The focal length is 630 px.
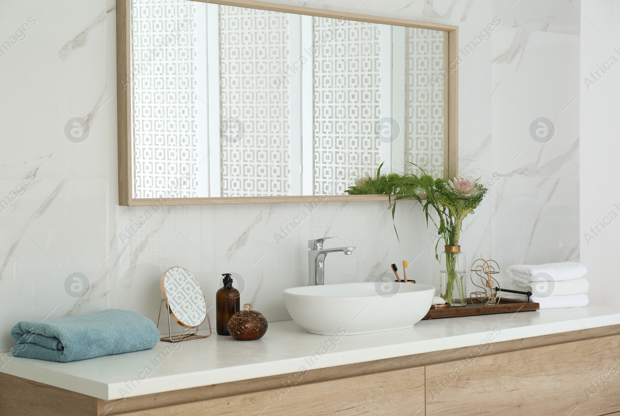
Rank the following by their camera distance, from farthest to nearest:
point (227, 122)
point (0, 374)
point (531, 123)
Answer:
1. point (531, 123)
2. point (227, 122)
3. point (0, 374)

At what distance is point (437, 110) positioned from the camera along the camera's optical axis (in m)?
2.37

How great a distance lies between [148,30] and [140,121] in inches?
10.4

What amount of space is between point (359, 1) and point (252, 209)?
83cm

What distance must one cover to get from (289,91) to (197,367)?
3.23 ft

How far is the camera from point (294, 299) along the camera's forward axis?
178 cm

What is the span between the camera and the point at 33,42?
169 cm

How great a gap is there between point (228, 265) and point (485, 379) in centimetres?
84

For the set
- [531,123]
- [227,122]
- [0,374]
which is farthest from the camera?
[531,123]

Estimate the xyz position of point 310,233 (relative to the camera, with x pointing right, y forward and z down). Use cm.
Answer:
(0, 213, 9)

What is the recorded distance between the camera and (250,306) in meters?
1.81

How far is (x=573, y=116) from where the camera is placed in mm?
2672

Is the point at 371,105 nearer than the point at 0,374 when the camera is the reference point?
No

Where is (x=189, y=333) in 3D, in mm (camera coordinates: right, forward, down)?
(-353, 1849, 366)

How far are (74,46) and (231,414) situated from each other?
108 centimetres

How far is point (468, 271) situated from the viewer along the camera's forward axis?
248cm

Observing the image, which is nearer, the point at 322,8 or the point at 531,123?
the point at 322,8

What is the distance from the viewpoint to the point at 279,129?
2.05 m

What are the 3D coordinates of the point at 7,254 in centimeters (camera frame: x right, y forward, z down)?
(-80, 166, 12)

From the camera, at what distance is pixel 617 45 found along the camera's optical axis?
276 centimetres

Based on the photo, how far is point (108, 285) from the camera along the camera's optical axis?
1.81 m

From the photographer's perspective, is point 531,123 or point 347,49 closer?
point 347,49

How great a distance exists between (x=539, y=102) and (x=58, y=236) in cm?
192
